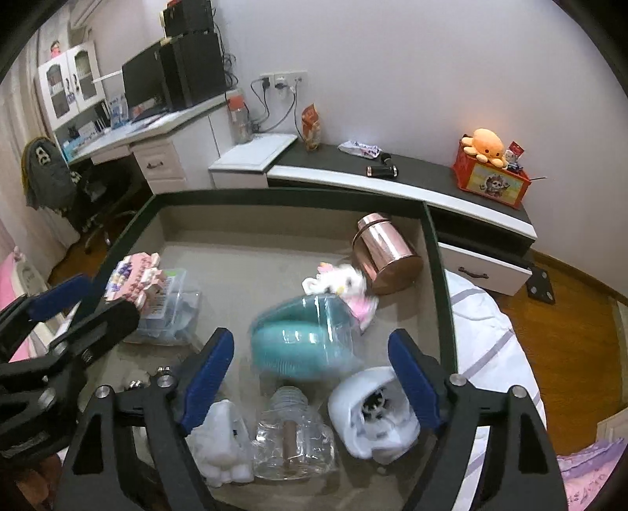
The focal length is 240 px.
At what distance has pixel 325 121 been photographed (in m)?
1.022

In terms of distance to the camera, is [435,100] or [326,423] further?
[435,100]

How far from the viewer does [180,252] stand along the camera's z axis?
0.790 ft

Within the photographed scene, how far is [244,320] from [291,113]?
1.180m

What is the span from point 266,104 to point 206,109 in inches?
12.97

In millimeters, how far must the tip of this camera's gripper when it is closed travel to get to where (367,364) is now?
58

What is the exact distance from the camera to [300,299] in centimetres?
13.6

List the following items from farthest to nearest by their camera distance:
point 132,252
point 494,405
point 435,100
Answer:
point 435,100
point 132,252
point 494,405

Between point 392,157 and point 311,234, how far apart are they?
3.244 ft

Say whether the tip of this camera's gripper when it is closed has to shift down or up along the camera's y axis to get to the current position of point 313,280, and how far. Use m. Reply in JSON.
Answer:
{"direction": "up", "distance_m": 0.028}

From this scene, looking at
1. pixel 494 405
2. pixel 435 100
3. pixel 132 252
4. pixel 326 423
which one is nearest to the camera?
pixel 494 405

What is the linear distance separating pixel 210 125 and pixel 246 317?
3.550 ft

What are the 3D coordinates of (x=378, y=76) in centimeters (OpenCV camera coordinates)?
(29.5, -83.1, 76.7)

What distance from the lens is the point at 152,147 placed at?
2.511 ft

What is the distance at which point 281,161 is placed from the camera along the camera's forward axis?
1001 mm

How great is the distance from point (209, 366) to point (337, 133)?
1213mm

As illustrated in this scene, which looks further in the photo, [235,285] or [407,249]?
[235,285]

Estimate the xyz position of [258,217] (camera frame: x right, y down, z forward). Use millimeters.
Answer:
(-49, -50, 226)

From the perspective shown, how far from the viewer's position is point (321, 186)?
2.911ft

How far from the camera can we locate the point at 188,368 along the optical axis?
77 mm

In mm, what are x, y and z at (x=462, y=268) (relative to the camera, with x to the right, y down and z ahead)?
(636, -4, 868)

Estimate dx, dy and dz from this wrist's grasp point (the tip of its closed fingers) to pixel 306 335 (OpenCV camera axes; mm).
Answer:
(-3, -2, -5)

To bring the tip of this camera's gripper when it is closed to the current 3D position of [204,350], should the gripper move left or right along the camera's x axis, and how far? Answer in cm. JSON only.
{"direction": "left", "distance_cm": 4.5}

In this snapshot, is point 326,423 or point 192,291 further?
point 192,291

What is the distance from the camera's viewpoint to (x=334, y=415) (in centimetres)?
10.4

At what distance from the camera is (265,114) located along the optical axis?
1073 mm

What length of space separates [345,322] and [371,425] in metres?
0.058
